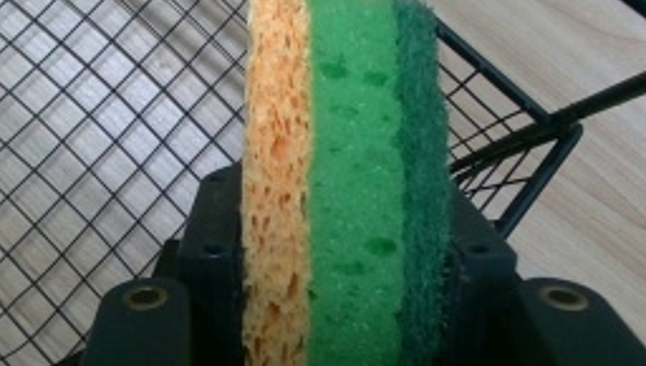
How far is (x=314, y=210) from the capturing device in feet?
0.237

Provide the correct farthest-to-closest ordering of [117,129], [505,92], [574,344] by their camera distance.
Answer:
[117,129]
[505,92]
[574,344]

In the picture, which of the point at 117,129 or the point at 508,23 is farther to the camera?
the point at 508,23

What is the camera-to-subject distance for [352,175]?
2.86 inches

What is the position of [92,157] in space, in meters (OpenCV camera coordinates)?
(-0.080, -0.009, 0.184)

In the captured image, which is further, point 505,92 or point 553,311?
point 505,92

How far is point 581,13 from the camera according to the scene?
224 mm

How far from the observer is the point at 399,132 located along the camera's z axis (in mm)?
75

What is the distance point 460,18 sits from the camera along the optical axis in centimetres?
21.6

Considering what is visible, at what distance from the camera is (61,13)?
191 millimetres

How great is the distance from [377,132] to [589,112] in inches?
2.42

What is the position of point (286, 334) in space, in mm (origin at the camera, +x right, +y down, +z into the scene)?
(-5, 20, 72)

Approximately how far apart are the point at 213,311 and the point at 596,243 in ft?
0.576

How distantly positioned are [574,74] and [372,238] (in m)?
0.179

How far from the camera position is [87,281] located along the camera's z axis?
0.580ft

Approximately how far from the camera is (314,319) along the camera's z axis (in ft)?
0.234

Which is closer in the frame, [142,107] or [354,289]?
[354,289]

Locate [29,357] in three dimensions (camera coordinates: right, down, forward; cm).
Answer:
(-9.5, 5.6, 17.0)

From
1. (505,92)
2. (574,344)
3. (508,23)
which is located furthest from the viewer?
(508,23)

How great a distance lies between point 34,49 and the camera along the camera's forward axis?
0.616ft

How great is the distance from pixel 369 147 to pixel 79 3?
16.5 centimetres

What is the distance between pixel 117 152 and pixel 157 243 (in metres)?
0.035

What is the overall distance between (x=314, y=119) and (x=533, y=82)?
16.7 cm
